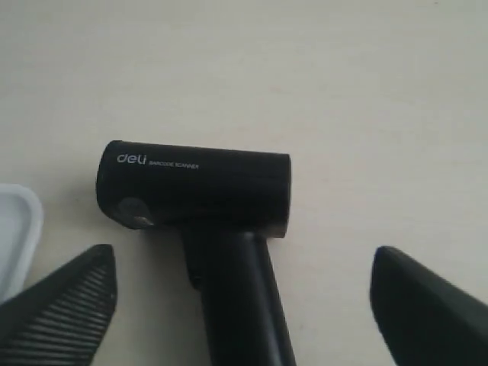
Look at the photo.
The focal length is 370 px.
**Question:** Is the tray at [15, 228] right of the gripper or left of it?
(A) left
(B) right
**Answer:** A

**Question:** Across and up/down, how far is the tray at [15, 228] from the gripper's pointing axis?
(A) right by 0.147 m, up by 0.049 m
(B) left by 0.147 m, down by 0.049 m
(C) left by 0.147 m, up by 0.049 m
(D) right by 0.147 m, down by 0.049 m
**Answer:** B

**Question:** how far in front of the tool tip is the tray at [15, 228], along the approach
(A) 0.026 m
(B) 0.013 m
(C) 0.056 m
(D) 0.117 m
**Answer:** D

